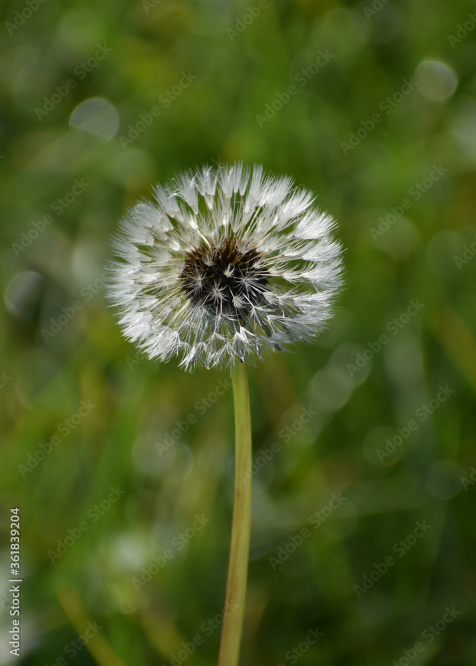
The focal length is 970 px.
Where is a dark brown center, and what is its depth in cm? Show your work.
Pixel: (224, 276)
Endpoints: (180, 274), (267, 278)
Span in the image = √((267 - 180)² + (278 - 274)²) = 87 px
Real span ≈ 1.6 cm
Depth = focal length · real span / span in the image = 970 · 1.6 / 87 = 17.8 cm
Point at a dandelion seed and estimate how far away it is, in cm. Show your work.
Pixel: (225, 267)
Endpoints: (109, 291), (339, 245)
Span in the image = √((339 - 109)² + (291 - 245)²) = 235 px
Real span ≈ 4.3 cm
Depth = focal length · real span / span in the image = 970 · 4.3 / 235 = 17.7 cm
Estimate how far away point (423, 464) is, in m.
0.24
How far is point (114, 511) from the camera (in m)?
0.23
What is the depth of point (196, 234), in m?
0.18
